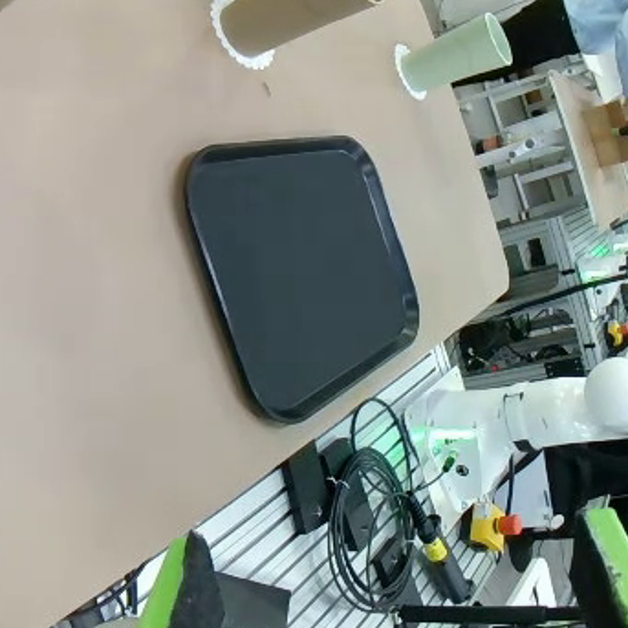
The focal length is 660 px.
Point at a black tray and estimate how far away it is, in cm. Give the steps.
Pixel: (290, 215)
Edge pixels: (265, 144), (345, 387)
Apparent span = √((345 − 265)² + (387 − 144)²) = 256 px
True span ≈ 26.4 cm
Depth = focal length × true span / apparent span = 660 × 26.4 / 256 = 68.1 cm
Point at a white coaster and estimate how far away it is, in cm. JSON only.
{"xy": [257, 63], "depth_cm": 67.2}
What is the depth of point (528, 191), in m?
2.90
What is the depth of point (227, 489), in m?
0.53
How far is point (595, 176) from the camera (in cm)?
235.6
